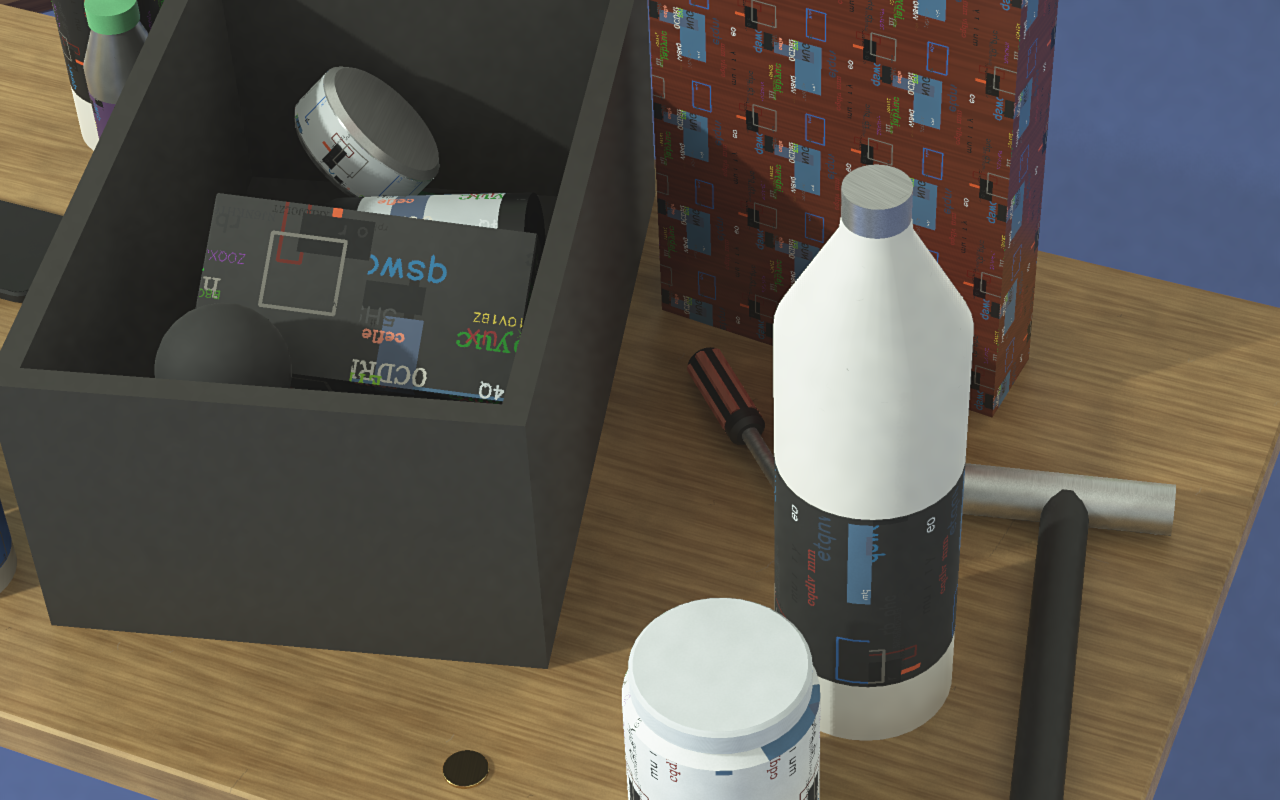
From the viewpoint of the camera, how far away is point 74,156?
66.36 inches

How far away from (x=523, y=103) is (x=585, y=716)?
1.355 ft

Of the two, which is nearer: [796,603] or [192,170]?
[796,603]

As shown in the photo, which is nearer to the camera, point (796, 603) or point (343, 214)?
point (796, 603)

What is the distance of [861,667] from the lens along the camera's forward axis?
4.230 feet

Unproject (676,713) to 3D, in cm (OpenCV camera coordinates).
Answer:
(1.6, 13.6, 118.3)

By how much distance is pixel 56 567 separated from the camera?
53.91 inches

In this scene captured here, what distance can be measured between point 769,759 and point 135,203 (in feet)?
1.604

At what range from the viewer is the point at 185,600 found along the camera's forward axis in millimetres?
1372

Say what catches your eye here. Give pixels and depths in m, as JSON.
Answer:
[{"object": "coin", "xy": [465, 769], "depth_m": 1.320}, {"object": "screwdriver", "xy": [731, 405], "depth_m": 1.470}]

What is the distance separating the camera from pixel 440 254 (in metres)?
1.380

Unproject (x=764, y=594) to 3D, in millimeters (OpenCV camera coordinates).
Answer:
(64, 100, 1398)

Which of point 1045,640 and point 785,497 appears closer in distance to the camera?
point 785,497

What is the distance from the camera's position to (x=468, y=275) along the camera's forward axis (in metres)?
1.377

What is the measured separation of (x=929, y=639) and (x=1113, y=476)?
0.210m

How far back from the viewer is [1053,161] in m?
2.981

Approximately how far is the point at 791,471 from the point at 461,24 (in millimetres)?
446

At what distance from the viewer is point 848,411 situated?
1176mm
